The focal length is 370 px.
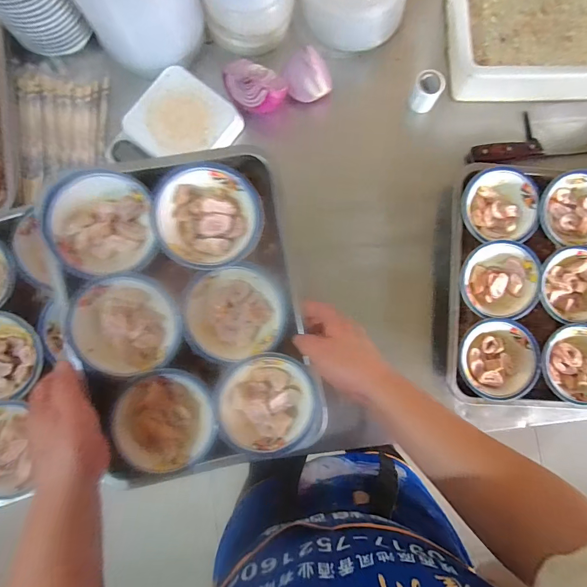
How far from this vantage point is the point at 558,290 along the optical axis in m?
0.585

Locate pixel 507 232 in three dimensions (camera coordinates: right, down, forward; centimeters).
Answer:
(35.5, -10.1, 59.7)

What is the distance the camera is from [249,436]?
1.547 ft

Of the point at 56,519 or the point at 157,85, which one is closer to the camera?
the point at 56,519

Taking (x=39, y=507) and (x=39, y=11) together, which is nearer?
(x=39, y=507)

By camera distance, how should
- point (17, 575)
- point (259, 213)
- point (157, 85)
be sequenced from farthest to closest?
point (157, 85)
point (259, 213)
point (17, 575)

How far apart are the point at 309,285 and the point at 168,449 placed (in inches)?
12.31

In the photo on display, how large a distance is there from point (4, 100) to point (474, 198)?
2.470 feet

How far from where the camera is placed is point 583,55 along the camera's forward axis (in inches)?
25.50

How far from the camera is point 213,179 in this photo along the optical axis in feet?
1.590

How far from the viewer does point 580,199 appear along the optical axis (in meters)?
0.596

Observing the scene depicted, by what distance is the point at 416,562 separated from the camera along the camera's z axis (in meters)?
0.302

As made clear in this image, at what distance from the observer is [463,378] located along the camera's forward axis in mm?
568

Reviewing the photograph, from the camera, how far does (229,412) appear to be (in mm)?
467

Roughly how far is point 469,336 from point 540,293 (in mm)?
130

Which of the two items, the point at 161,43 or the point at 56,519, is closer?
the point at 56,519

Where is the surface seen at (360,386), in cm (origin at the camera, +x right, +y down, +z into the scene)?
(7.2, 9.8, 38.9)

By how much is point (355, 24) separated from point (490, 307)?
19.92 inches

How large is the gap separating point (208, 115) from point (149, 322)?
1.124 ft

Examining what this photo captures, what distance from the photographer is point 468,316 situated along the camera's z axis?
0.610 metres

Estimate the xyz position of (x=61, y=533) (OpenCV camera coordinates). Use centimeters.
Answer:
(-20.8, 21.7, 34.5)

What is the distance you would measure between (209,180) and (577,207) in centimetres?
58.8

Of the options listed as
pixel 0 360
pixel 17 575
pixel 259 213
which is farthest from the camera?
pixel 0 360
